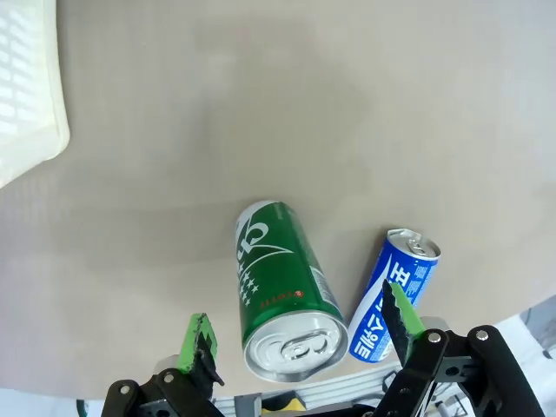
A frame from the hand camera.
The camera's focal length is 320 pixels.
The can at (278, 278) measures 5 cm across.
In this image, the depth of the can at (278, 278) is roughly 15 cm.
